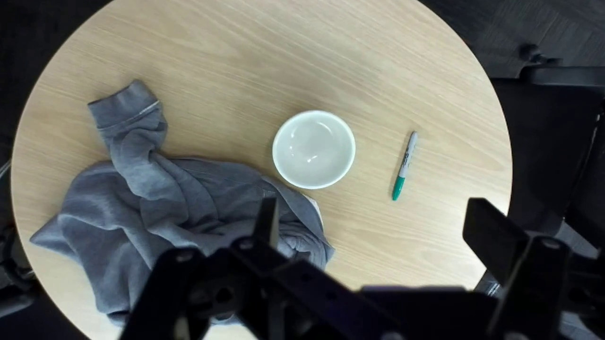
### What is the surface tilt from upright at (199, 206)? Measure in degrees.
64°

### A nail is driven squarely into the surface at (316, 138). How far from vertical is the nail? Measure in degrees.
3°

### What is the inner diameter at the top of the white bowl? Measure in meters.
0.12 m

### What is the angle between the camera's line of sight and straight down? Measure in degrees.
24°

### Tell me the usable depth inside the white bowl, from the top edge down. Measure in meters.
0.05 m

